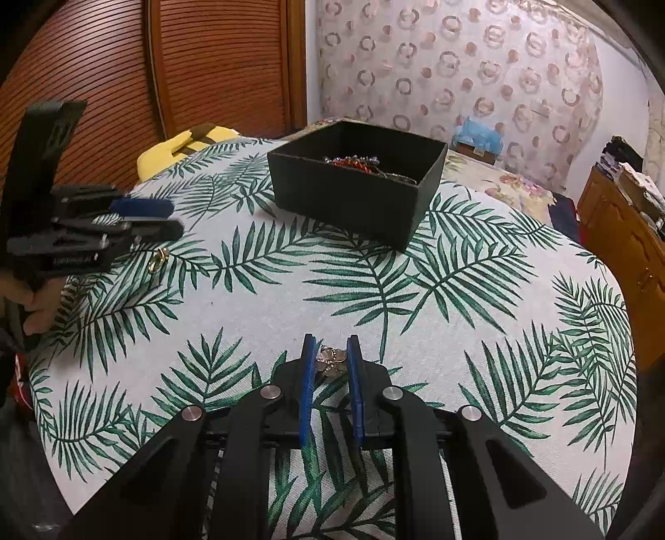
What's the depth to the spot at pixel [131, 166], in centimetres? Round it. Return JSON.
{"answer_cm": 63}
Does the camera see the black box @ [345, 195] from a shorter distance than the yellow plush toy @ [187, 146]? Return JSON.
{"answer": true}
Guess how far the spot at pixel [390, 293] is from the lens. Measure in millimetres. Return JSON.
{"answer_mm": 165}
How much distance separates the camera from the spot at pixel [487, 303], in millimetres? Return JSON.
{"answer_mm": 156}
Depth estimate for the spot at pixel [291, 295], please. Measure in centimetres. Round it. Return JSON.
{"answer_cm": 17}
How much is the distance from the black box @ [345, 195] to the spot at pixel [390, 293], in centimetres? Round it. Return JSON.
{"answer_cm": 8}
